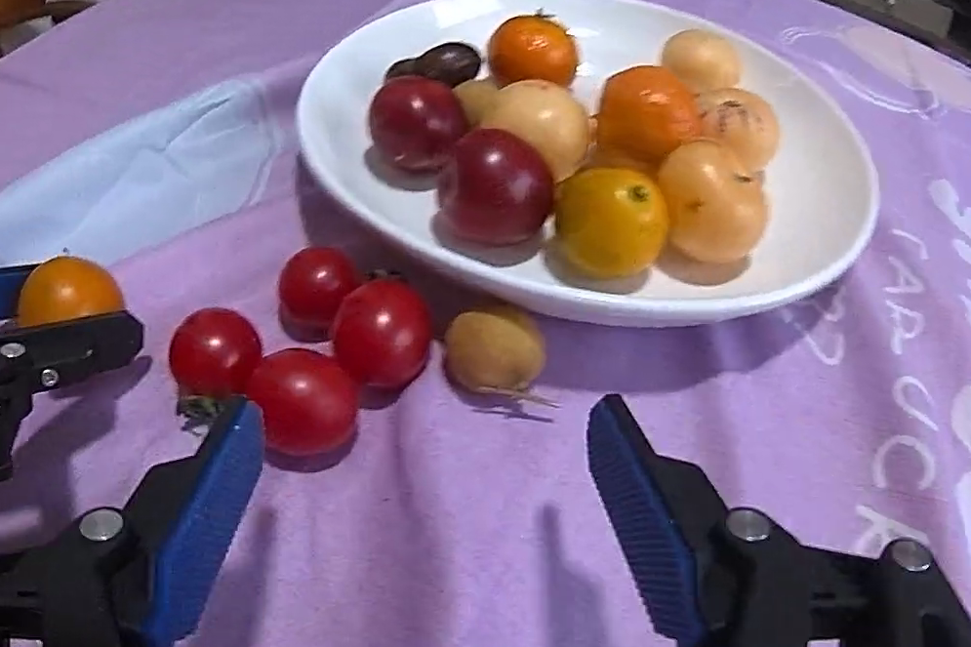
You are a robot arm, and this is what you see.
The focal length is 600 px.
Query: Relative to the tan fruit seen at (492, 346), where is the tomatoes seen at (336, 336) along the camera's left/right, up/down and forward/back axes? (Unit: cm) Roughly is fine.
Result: Left 5 cm, then up 0 cm, then forward 1 cm
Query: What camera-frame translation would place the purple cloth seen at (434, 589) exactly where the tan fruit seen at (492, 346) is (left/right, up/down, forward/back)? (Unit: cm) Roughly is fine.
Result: Right 2 cm, then up 6 cm, then forward 3 cm
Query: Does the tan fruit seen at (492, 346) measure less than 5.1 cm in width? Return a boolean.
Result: True
